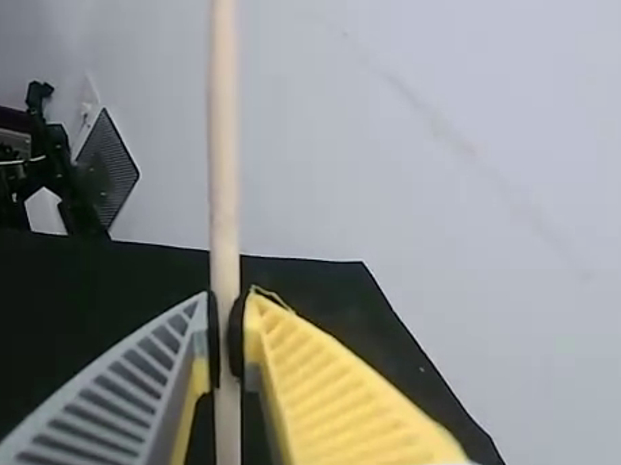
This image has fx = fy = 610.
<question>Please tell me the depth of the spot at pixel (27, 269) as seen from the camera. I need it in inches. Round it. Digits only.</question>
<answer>22</answer>
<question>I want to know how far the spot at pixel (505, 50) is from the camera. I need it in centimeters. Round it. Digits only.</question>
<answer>80</answer>
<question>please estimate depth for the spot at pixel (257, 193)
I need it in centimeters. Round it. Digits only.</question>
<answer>112</answer>
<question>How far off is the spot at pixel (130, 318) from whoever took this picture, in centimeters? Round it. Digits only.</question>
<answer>59</answer>
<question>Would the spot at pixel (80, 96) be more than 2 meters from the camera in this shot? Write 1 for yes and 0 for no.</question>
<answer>0</answer>
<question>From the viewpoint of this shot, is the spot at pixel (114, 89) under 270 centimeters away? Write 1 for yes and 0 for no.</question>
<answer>1</answer>
